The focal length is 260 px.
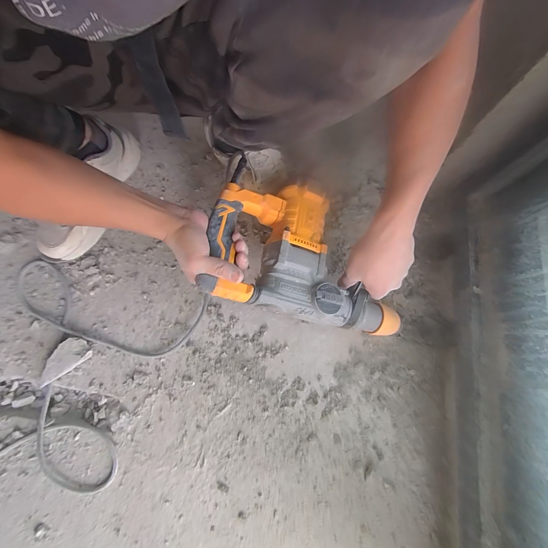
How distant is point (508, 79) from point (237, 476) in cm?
71.4

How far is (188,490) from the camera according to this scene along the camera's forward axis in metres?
0.433

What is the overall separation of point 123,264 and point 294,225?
0.349 meters

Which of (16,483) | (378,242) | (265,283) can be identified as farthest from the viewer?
(16,483)

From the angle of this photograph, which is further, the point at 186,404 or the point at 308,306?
the point at 186,404

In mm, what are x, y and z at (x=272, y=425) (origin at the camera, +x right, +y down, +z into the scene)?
(-2, 265, 459)

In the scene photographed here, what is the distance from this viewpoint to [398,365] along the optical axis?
489mm

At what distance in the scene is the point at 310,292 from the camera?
1.313 ft

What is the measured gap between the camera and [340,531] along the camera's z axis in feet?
1.396

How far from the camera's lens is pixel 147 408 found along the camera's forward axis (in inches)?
17.99

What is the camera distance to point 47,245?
456 millimetres

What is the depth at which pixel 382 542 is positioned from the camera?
16.70 inches

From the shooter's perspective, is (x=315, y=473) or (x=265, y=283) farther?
(x=315, y=473)

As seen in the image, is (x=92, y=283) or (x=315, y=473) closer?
(x=315, y=473)

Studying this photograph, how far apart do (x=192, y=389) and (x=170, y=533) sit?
0.705 feet

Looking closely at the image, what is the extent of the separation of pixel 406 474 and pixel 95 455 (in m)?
0.529

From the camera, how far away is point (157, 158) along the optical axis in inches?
22.87

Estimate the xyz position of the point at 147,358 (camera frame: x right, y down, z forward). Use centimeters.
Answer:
(-22.9, 15.2, 47.4)

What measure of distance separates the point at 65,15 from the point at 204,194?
1.210 ft

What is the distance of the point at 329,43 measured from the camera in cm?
17.1

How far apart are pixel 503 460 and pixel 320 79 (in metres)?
0.537

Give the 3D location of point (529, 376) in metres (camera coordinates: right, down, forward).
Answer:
(0.342, 0.137, 0.351)

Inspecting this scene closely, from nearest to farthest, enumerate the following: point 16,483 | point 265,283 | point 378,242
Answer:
1. point 378,242
2. point 265,283
3. point 16,483
